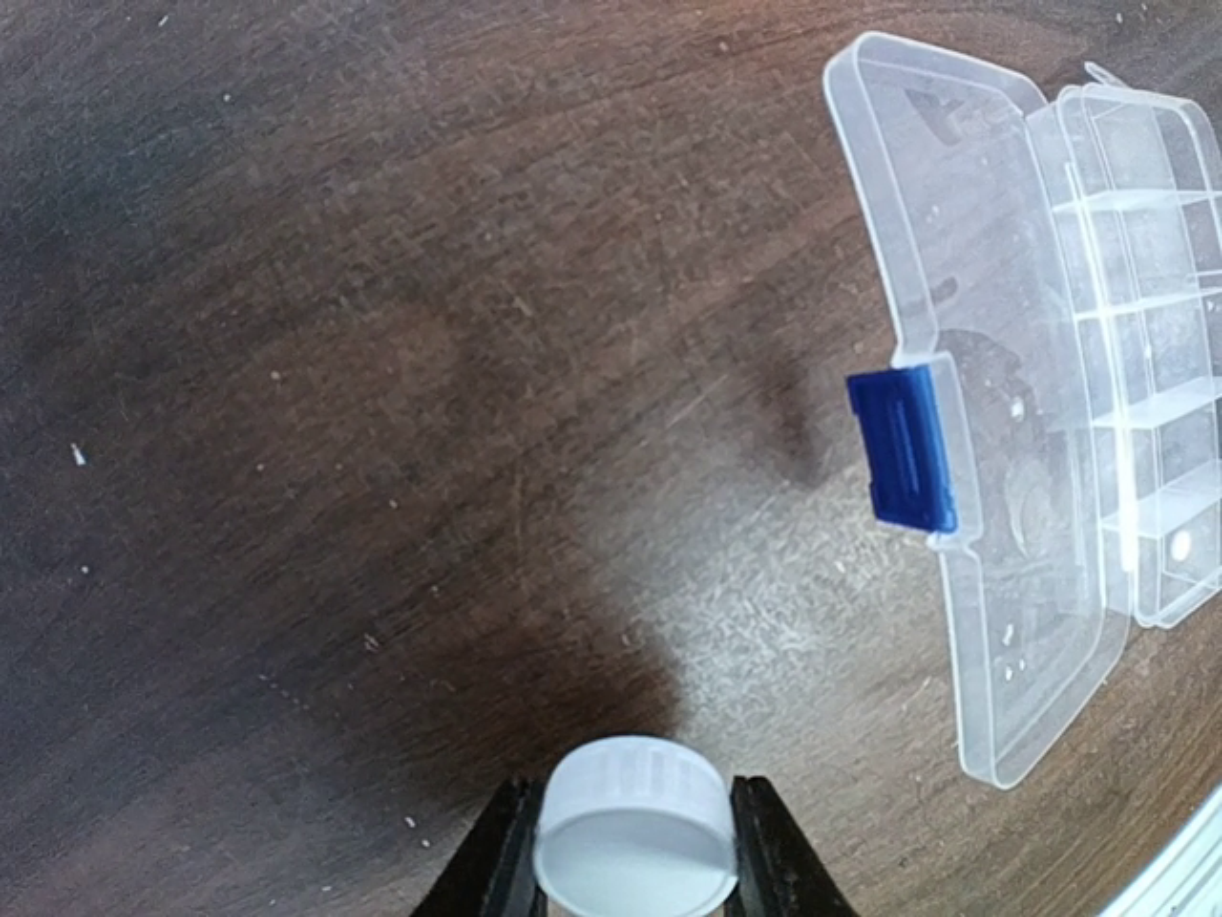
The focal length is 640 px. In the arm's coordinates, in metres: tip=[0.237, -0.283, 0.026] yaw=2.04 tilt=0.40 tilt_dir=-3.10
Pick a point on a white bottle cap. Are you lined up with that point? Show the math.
White bottle cap: pixel (634, 841)
Where the gripper would land: (635, 811)
Gap right in the image ≈ -0.003 m
Gap up in the image ≈ 0.007 m, ignoring height (the point only appears below the landing spot because of the viewpoint)
Image right, in the arm's axes = (cos(yaw), sin(yaw)) = (cos(2.04), sin(2.04)) = (-0.452, 0.892)
Image up, in the arm's axes = (-sin(yaw), cos(yaw)) = (-0.892, -0.452)
Move = gap right × image right + gap up × image up = -0.003 × (-0.452, 0.892) + 0.007 × (-0.892, -0.452) = (-0.005, -0.006) m
Target = tip + move = (0.237, -0.283) + (-0.005, -0.006) = (0.232, -0.289) m
Distance to move = √((-0.005)² + (-0.006)²) = 0.008 m
Lined up (within 0.02 m)? 0.008 < 0.02, so yes
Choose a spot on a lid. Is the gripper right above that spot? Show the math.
Lid: pixel (951, 138)
Where the gripper would land: (635, 811)
Gap right in the image ≈ 0.069 m
Gap up in the image ≈ 0.123 m
Image right, in the arm's axes = (cos(yaw), sin(yaw)) = (cos(2.04), sin(2.04)) = (-0.452, 0.892)
Image up, in the arm's axes = (-sin(yaw), cos(yaw)) = (-0.892, -0.452)
Move = gap right × image right + gap up × image up = 0.069 × (-0.452, 0.892) + 0.123 × (-0.892, -0.452) = (-0.141, 0.006) m
Target = tip + move = (0.237, -0.283) + (-0.141, 0.006) = (0.096, -0.277) m
Distance to move = √((-0.141)² + 0.006²) = 0.141 m
Lined up (within 0.02 m)? 0.141 ≥ 0.02, so no
